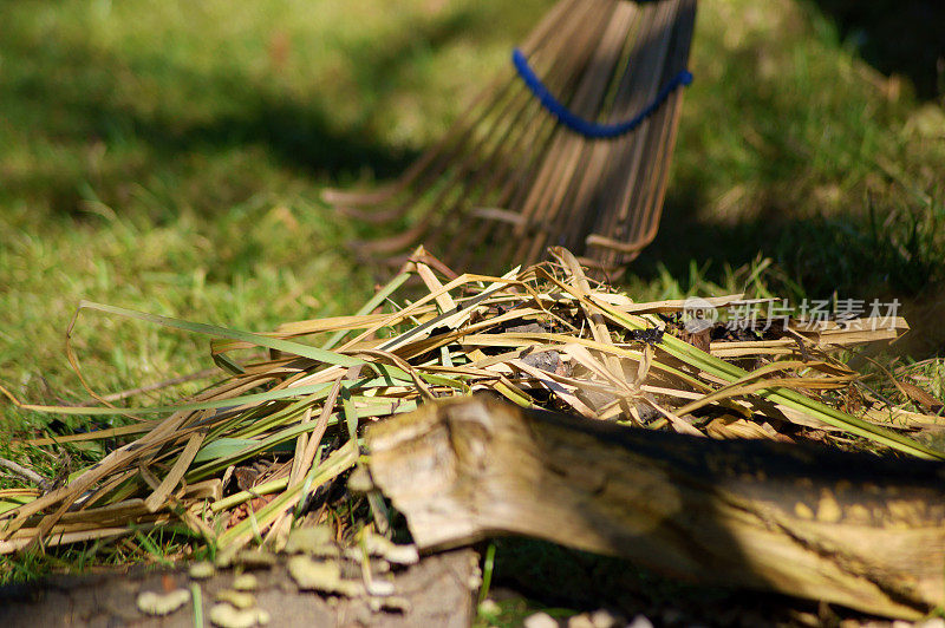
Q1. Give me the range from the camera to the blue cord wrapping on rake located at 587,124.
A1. ~119.1 cm

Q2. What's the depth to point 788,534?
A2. ~69.6 cm

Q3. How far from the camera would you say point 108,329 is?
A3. ~111.0 cm

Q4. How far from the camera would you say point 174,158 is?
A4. ~145.2 cm

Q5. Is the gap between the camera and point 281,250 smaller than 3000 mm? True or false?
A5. true

